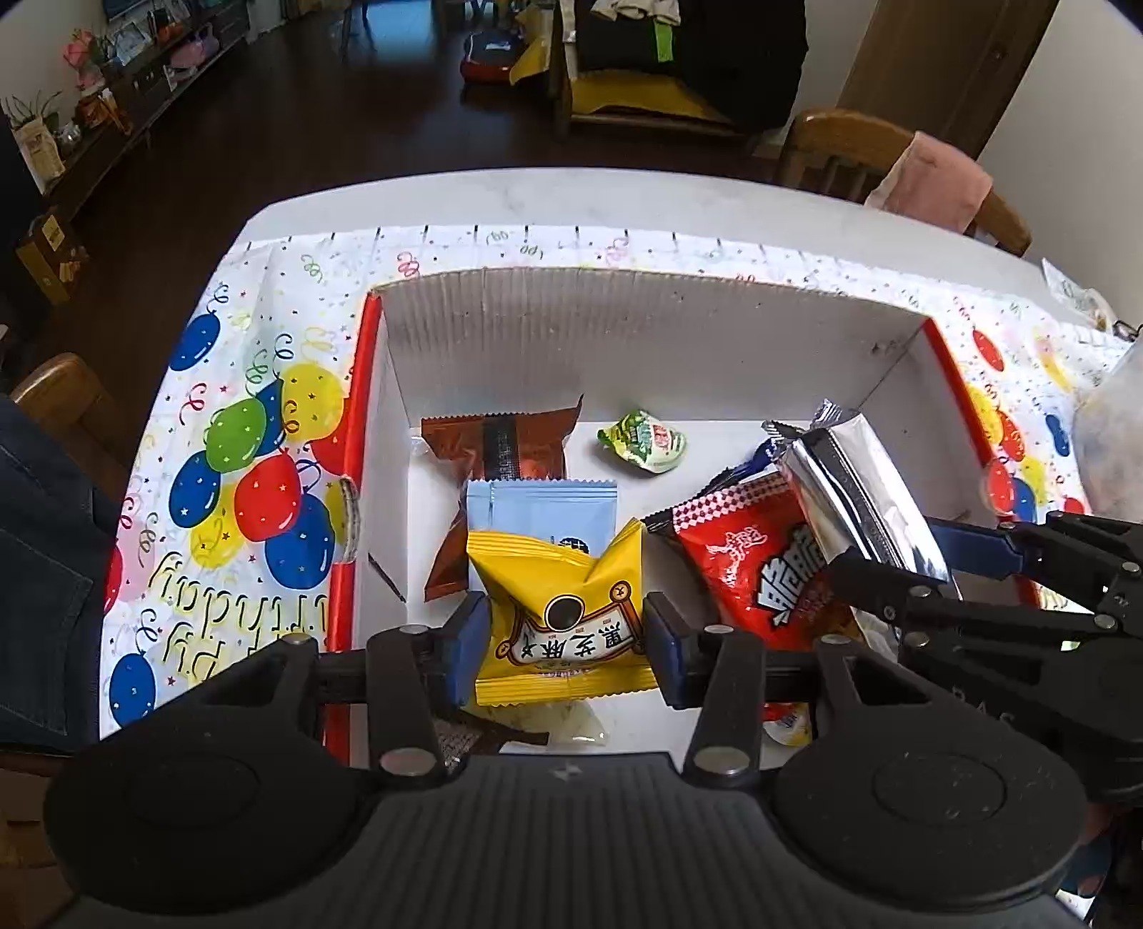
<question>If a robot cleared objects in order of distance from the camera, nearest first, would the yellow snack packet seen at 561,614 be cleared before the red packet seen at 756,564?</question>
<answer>yes</answer>
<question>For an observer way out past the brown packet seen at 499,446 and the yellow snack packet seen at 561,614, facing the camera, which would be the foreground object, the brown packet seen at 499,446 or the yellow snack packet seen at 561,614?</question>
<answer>the brown packet</answer>
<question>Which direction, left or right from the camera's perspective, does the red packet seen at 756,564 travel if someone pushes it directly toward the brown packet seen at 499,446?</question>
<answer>left</answer>
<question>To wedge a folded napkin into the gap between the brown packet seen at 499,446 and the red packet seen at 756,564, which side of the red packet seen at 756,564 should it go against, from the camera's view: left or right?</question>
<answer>left</answer>
